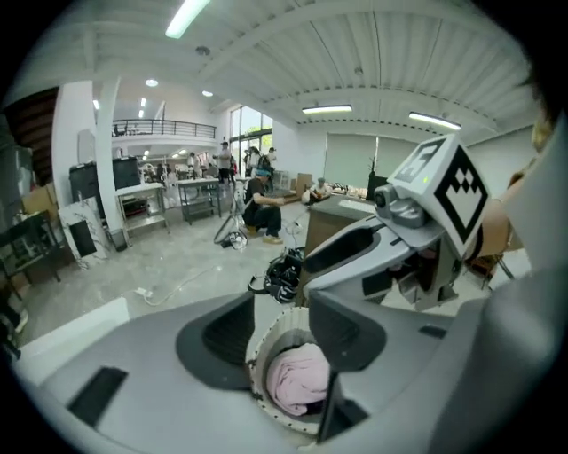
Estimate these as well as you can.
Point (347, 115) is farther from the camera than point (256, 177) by 5 ft.
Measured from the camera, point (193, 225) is 7 ft away.
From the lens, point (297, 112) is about 11 ft away.
